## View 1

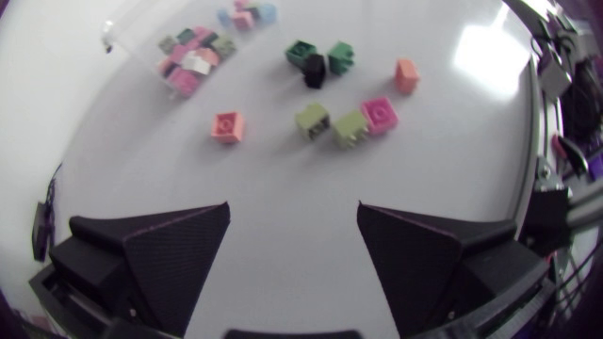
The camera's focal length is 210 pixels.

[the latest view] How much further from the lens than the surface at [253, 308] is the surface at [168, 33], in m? Estimated 0.031 m.
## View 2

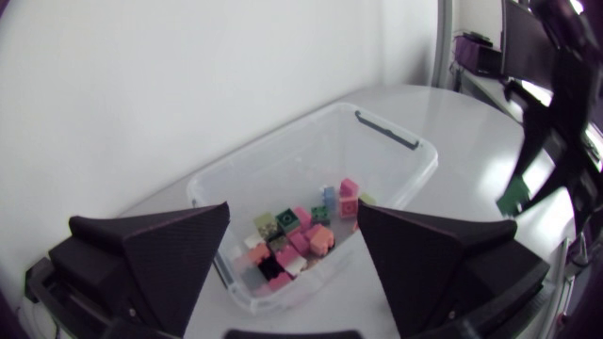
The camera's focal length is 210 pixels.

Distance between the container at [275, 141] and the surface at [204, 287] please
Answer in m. Close to 0.280 m.
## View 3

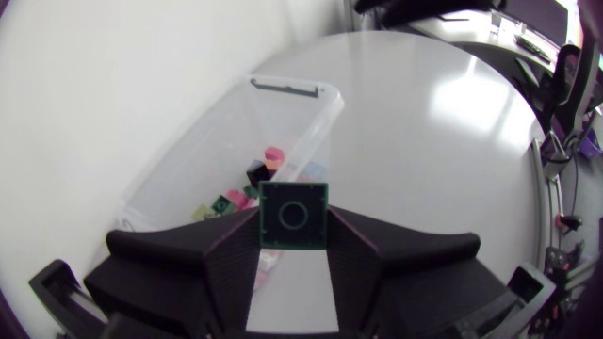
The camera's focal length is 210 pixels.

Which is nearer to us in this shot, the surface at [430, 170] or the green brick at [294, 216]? Going with the green brick at [294, 216].
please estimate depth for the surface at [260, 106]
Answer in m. About 0.344 m.
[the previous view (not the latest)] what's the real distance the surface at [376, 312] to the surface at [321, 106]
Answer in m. Close to 0.637 m.
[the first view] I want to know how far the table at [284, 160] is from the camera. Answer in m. Depth: 0.234 m.
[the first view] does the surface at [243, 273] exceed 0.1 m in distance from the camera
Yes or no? Yes
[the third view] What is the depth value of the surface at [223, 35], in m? Maybe 0.565 m.
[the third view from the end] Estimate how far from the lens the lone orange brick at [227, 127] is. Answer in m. 0.243 m.
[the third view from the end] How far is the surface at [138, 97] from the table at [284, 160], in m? Approximately 0.361 m.
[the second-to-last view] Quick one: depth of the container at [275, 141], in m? That's 0.299 m.
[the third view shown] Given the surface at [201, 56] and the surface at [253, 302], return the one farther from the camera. That would be the surface at [201, 56].
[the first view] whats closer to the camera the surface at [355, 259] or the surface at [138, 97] I'd say the surface at [355, 259].
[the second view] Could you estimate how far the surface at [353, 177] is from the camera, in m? 0.393 m from the camera.
